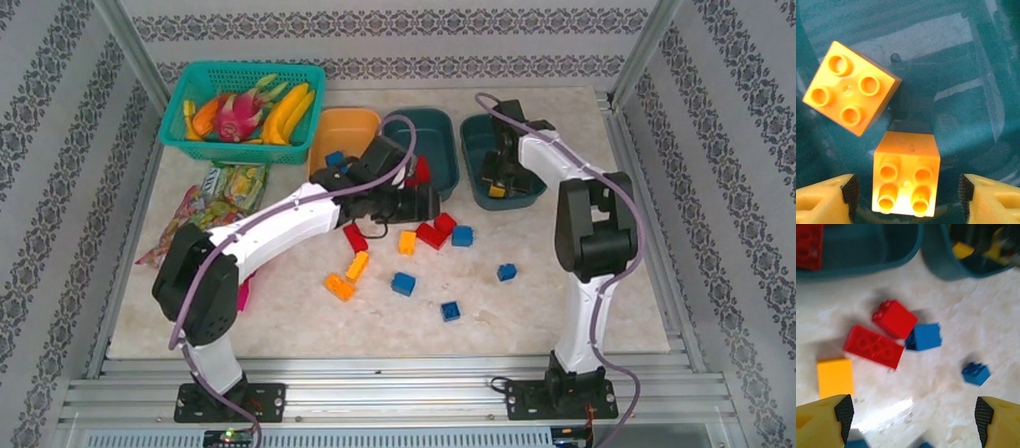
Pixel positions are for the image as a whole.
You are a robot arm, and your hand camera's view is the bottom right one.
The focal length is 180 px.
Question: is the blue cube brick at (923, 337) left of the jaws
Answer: no

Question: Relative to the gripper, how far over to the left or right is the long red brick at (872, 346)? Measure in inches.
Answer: 1.8 in left to line up with the long red brick at (872, 346).

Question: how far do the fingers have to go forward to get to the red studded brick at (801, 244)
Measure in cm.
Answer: 12.0 cm forward.

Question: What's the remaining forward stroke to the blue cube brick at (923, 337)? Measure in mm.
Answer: 138 mm from the fingertips.

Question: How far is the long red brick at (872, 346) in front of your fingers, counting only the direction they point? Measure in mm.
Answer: Roughly 112 mm ahead of the tips.

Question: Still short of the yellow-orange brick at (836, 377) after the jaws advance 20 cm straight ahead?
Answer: no

